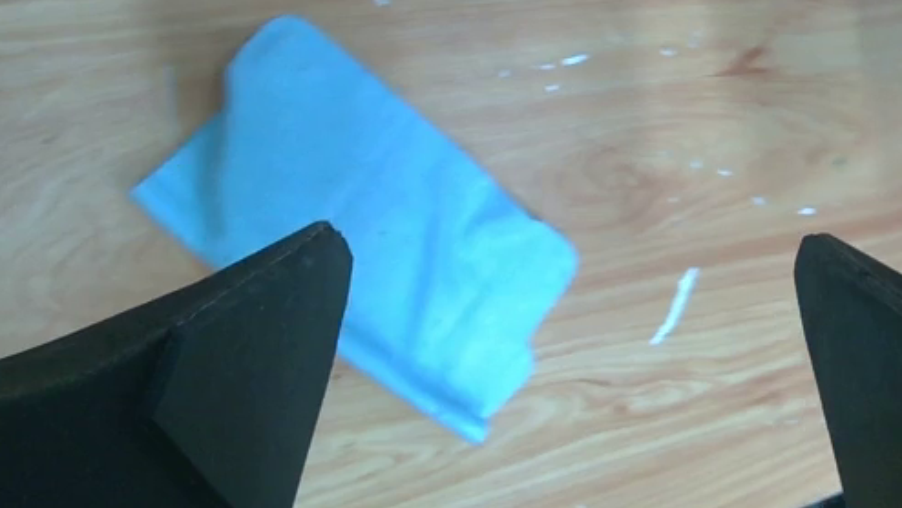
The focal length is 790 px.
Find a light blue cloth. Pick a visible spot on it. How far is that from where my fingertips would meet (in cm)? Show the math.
Where the fingertips would meet: at (567, 242), depth ~ 14.9 cm
Light blue cloth: at (316, 152), depth ~ 24.8 cm
Ahead = object depth - fingertip depth = 24.8 - 14.9 = 9.9 cm
Right of the fingertips ~ -7.9 cm
Down from the fingertips ~ -1.6 cm
Distance = sqrt(ahead**2 + right**2 + down**2) = sqrt(9.9**2 + (-7.9)**2 + (-1.6)**2) = 12.8 cm
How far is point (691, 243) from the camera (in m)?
0.313
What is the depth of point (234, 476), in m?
0.102
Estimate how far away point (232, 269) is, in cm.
11.8
